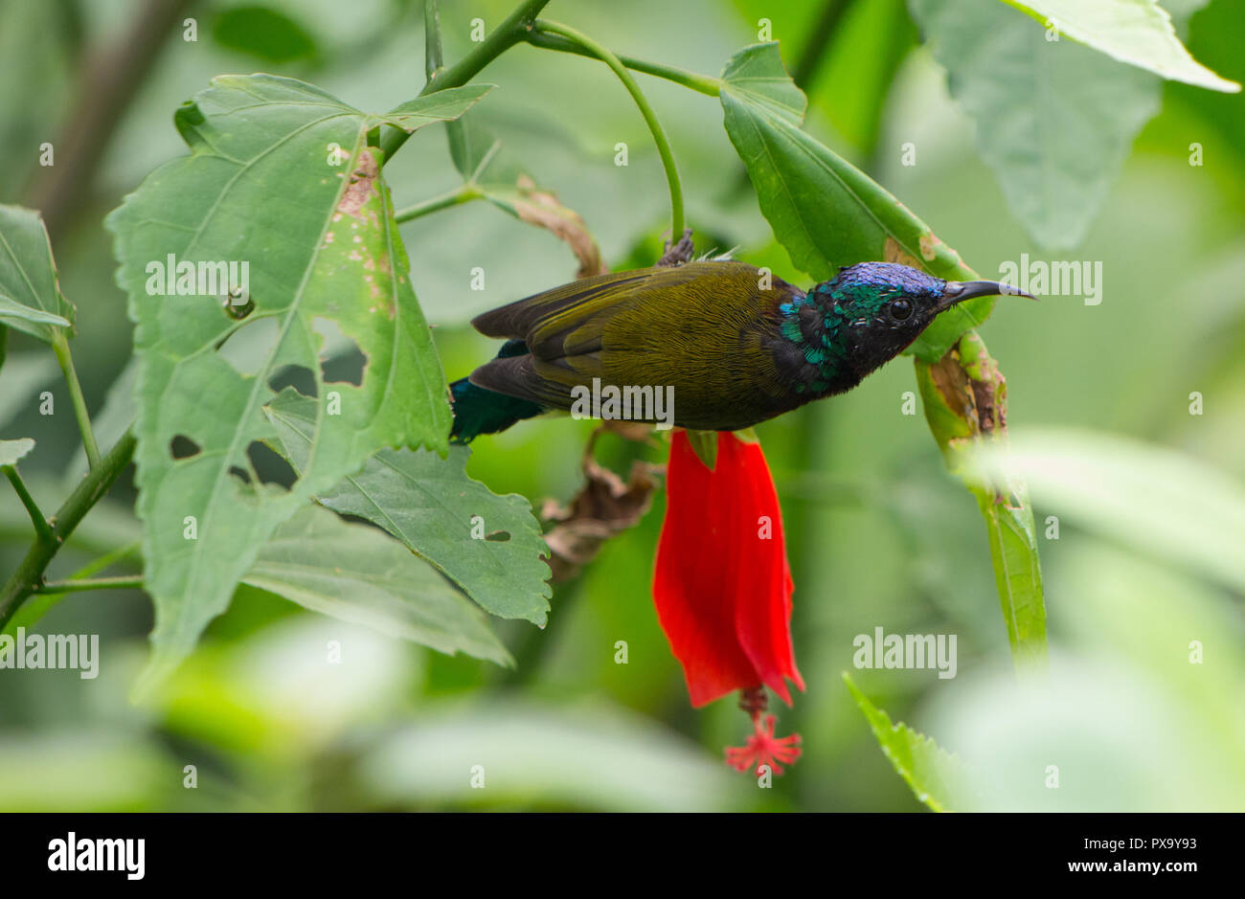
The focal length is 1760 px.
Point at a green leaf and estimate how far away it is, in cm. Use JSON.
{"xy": [302, 294], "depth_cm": 25.4}
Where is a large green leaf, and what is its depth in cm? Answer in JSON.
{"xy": [892, 233], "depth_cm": 28.9}
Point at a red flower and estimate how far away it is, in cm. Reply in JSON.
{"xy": [727, 583], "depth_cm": 31.8}
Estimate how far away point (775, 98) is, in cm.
29.6
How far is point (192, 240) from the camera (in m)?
0.251
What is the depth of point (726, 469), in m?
0.323
